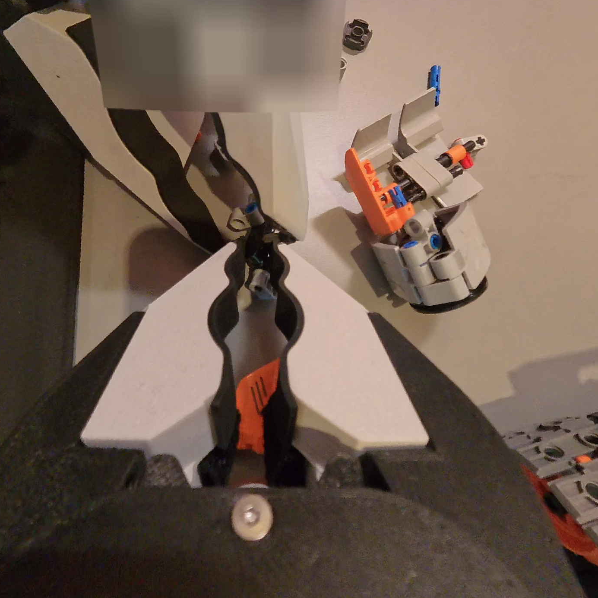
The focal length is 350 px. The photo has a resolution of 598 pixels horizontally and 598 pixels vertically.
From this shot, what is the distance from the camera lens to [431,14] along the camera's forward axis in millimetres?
201

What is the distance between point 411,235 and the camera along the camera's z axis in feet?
0.442

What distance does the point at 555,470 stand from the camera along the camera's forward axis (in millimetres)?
130

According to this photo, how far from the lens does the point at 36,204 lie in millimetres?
129

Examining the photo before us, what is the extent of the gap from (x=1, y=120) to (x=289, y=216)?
130mm

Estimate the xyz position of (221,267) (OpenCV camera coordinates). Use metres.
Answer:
(-0.026, -0.011, 0.110)

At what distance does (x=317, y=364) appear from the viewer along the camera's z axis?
8.1 cm

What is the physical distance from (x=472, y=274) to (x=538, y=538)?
89 mm

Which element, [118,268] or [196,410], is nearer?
[196,410]

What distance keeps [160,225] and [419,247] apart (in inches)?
4.40

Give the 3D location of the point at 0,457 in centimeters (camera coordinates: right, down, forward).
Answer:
(-5.2, 2.7, 5.6)

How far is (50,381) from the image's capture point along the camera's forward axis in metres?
0.126

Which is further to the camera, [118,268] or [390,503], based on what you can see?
[118,268]

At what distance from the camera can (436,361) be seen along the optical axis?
0.171 meters

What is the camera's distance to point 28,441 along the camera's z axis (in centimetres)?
5.9

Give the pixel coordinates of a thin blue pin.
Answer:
(435, 80)

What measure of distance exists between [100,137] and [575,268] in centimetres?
22.2
